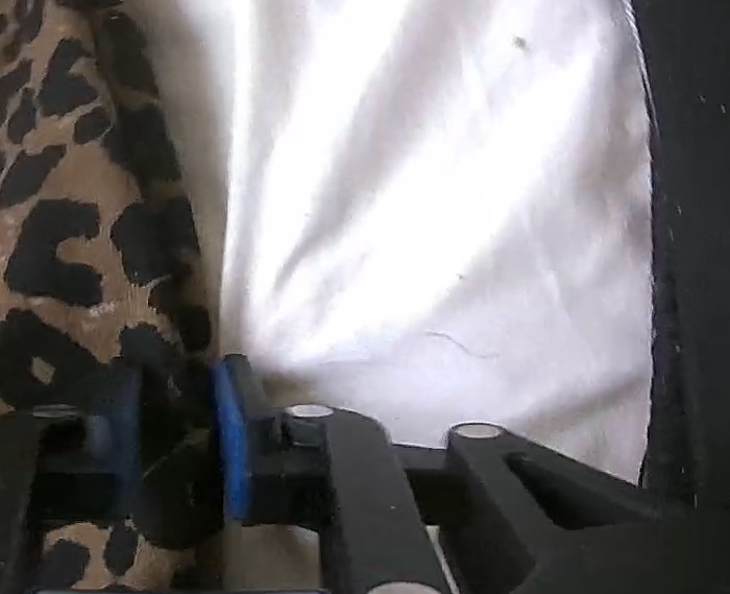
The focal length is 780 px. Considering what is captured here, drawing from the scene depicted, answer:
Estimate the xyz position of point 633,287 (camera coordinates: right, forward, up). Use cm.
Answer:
(5.4, 15.0, 0.1)

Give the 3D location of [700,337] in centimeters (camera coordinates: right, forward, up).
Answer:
(5.9, 12.8, -0.8)

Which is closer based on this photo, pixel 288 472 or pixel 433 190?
pixel 288 472

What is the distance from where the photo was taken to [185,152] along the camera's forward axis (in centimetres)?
17.5

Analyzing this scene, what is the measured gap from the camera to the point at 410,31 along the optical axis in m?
0.17

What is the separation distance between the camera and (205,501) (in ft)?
0.42

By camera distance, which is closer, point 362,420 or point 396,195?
point 362,420

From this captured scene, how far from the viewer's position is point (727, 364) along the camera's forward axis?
0.12 meters

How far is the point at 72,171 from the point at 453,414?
0.301 ft

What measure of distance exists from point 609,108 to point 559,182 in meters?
0.02

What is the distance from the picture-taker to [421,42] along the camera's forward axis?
0.17 metres

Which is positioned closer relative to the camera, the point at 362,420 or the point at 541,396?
the point at 362,420

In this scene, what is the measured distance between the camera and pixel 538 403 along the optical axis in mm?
147

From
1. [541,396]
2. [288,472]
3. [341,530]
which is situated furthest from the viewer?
[541,396]

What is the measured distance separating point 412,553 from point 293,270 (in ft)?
0.33

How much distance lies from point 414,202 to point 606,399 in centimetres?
5.7

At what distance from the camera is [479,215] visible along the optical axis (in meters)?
0.16

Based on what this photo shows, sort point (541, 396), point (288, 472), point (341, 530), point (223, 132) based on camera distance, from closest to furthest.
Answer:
point (341, 530) < point (288, 472) < point (541, 396) < point (223, 132)

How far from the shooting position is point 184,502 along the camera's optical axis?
0.417ft

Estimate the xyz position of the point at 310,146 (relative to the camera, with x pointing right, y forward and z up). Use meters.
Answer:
(-0.012, 0.169, 0.033)

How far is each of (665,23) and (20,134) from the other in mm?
142

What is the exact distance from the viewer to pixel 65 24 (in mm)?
160

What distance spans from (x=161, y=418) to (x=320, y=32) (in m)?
0.10
